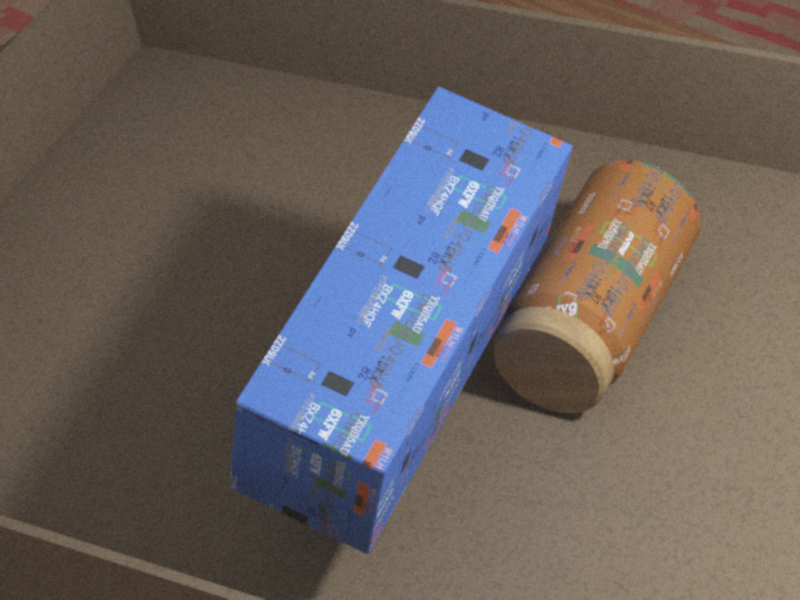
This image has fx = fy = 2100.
Q1. depth check: the spot at (66, 334) vs the box located at (396, 320), which is farther
A1. spot at (66, 334)

Q2. depth check: the spot at (6, 24) vs the jar located at (596, 286), which is farther
A2. spot at (6, 24)

Q3. How much is the distance from the jar located at (596, 286) to the spot at (536, 35) in centimetres? Digits only.
A3. 19.7

